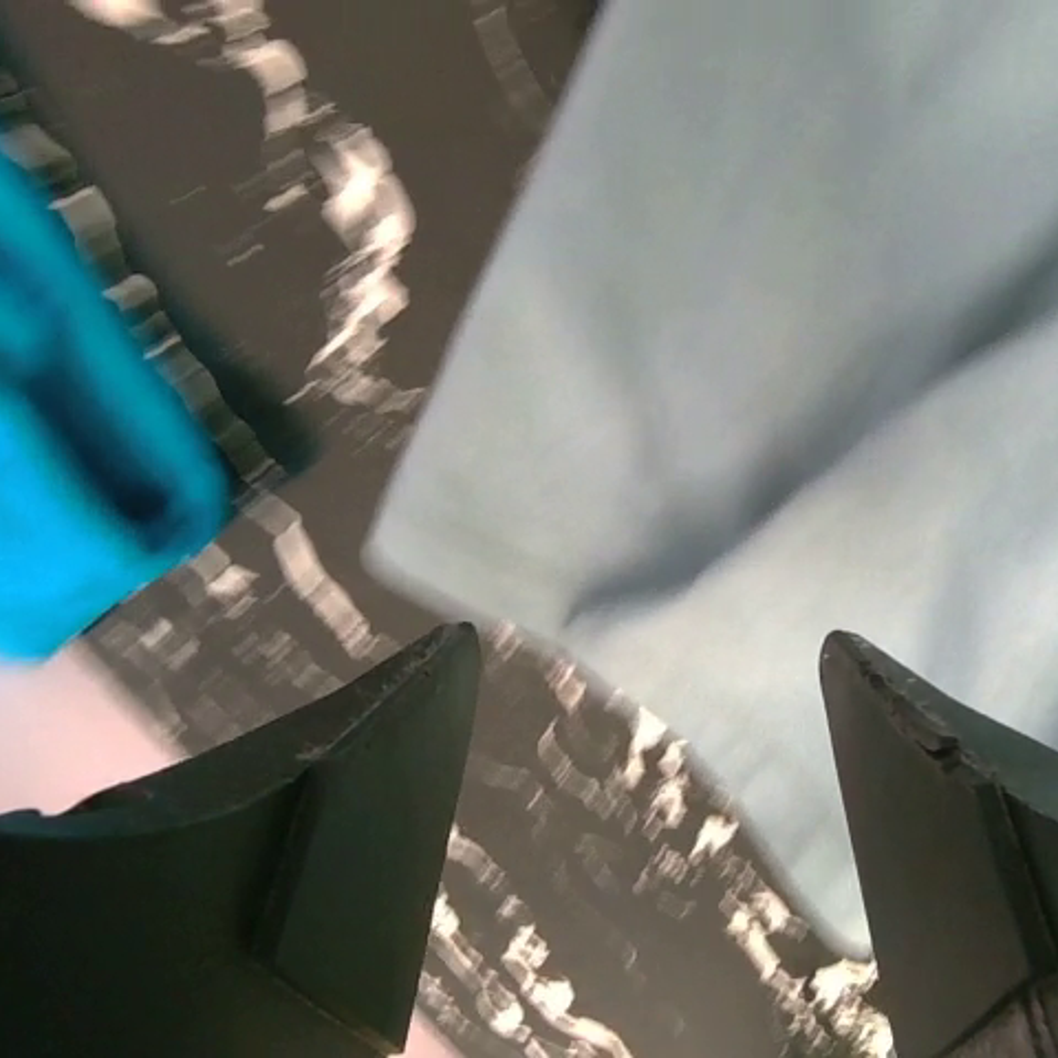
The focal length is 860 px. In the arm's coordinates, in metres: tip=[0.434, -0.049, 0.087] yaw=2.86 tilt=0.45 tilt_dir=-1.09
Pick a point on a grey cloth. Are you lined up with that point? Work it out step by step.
Grey cloth: at (929, 329)
Going straight down, the gripper lands at: (740, 483)
Gap right in the picture ≈ 0.036 m
Gap up in the picture ≈ 0.042 m
Picture right, in the arm's axes = (cos(yaw), sin(yaw)) = (cos(2.86), sin(2.86)) = (-0.961, 0.278)
Picture up, in the arm's axes = (-sin(yaw), cos(yaw)) = (-0.278, -0.961)
Move = gap right × picture right + gap up × picture up = 0.036 × (-0.961, 0.278) + 0.042 × (-0.278, -0.961) = (-0.046, -0.030) m
Goal = tip + move = (0.434, -0.049) + (-0.046, -0.030) = (0.388, -0.079) m
Length of the move = √((-0.046)² + (-0.030)²) = 0.055 m
Lined up (within 0.02 m)? 0.055 ≥ 0.02, so no
